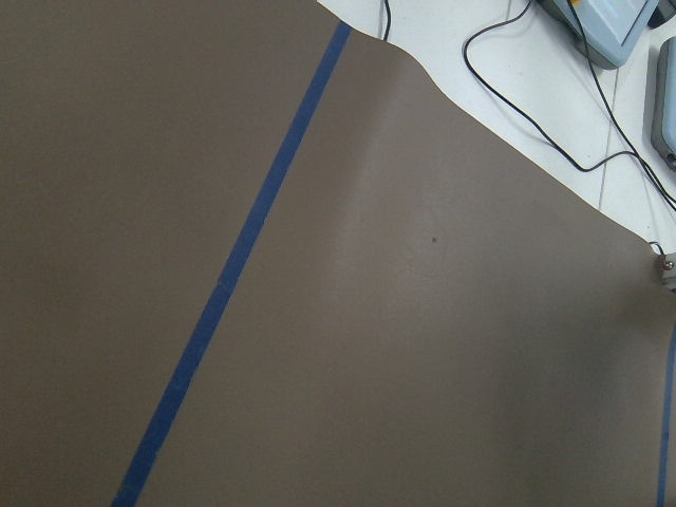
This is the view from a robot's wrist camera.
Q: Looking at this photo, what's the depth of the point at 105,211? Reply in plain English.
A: Maybe 25.2 cm.
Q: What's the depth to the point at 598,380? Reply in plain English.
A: Roughly 39.7 cm from the viewpoint.
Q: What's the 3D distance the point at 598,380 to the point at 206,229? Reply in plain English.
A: 33.0 cm
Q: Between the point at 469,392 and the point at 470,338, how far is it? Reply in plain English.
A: The distance is about 3.7 cm.
